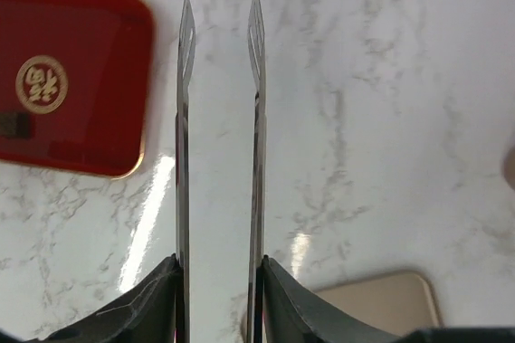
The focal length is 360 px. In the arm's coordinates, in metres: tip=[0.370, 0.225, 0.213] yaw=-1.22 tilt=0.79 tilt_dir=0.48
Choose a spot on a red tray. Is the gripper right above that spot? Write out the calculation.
Red tray: at (87, 47)
Spot straight below the gripper: (247, 221)
Offset right in the image ≈ -0.156 m
Offset up in the image ≈ 0.170 m
Image right, in the arm's axes = (cos(yaw), sin(yaw)) = (cos(-1.22), sin(-1.22)) = (0.344, -0.939)
Image up, in the arm's axes = (-sin(yaw), cos(yaw)) = (0.939, 0.344)
Move = offset right · image right + offset up · image up = -0.156 · (0.344, -0.939) + 0.170 · (0.939, 0.344) = (0.106, 0.205) m
Goal = tip + move = (0.370, 0.225) + (0.106, 0.205) = (0.476, 0.430) m
Distance to move = √(0.106² + 0.205²) = 0.231 m
Lined up (within 0.02 m)? 0.231 ≥ 0.02, so no
